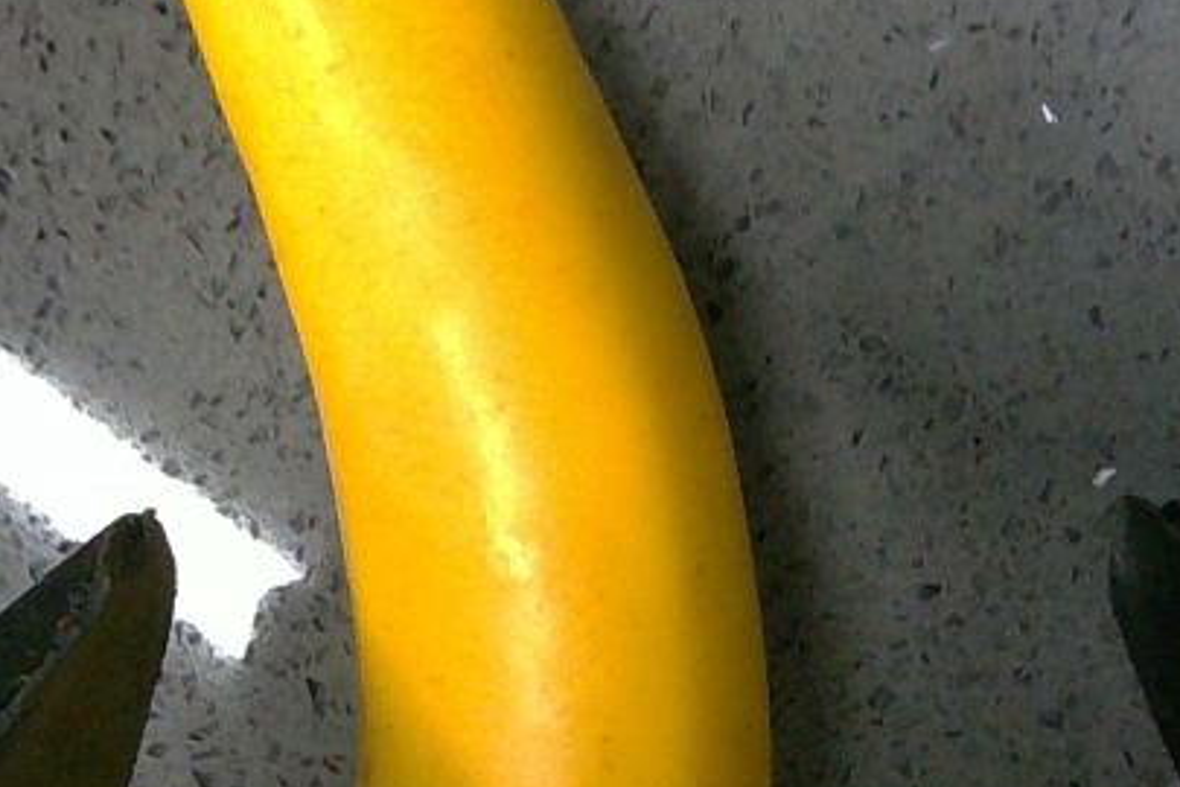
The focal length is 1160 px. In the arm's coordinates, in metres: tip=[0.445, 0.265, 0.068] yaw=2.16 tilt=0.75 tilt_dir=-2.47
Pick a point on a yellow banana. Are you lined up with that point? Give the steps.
Yellow banana: pixel (552, 581)
Spot straight below the gripper: (602, 536)
Error right in the picture ≈ -0.004 m
Error up in the picture ≈ -0.004 m
Picture right, in the arm's axes = (cos(yaw), sin(yaw)) = (cos(2.16), sin(2.16)) = (-0.556, 0.831)
Picture up, in the arm's axes = (-sin(yaw), cos(yaw)) = (-0.831, -0.556)
Move = error right * picture right + error up * picture up = -0.004 * (-0.556, 0.831) + (-0.004) * (-0.831, -0.556) = (0.006, -0.001) m
Goal = tip + move = (0.445, 0.265) + (0.006, -0.001) = (0.451, 0.264) m
Length of the move = sqrt(0.006^2 + (-0.001)^2) = 0.006 m
Lined up (within 0.02 m)? 0.006 < 0.02, so yes
